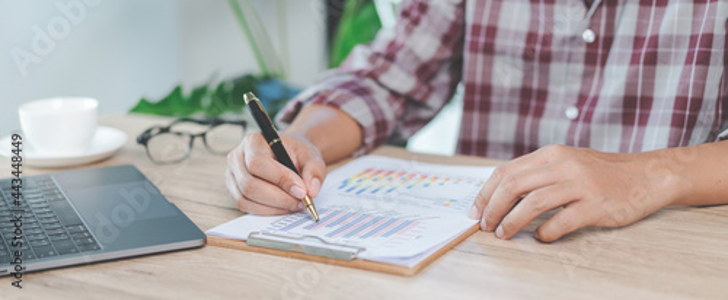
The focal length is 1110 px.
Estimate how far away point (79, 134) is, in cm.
127.6
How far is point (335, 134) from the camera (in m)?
1.291
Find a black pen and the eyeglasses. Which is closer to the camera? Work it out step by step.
Black pen: at (275, 143), depth ≈ 110.1 cm
Eyeglasses: at (185, 139), depth ≈ 140.9 cm
Comparison: 110.1 < 140.9
Answer: black pen
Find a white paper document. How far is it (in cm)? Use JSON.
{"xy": [382, 208], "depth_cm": 107.8}
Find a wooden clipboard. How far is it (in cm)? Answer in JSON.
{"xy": [347, 262], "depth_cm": 95.5}
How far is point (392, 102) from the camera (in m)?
1.442
